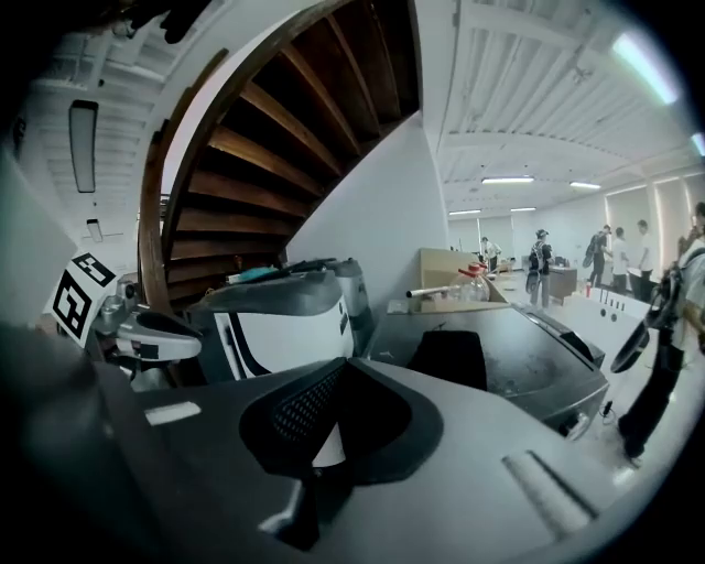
1. From the camera, how far is the point at column 412, row 273?
A) 0.7 m
B) 1.6 m
B
2. From the camera, how far is the point at column 259, row 372?
A) 0.9 m
B) 1.6 m
C) 0.5 m
D) 2.8 m
C
3. From the camera, how far is the point at column 358, row 216?
A) 2.6 m
B) 4.3 m
C) 1.6 m
C
4. From the camera, how far is the point at column 328, row 215?
A) 1.7 m
B) 7.6 m
C) 4.6 m
D) 2.8 m
A
5. From the camera, how far is the point at column 318, row 202?
A) 3.3 m
B) 0.8 m
C) 1.6 m
C
6. From the camera, how far is the point at column 350, row 181?
A) 0.7 m
B) 1.5 m
B
7. Could you estimate how far the point at column 294, row 167 is from the camera?
A) 1.2 m
B) 2.2 m
A
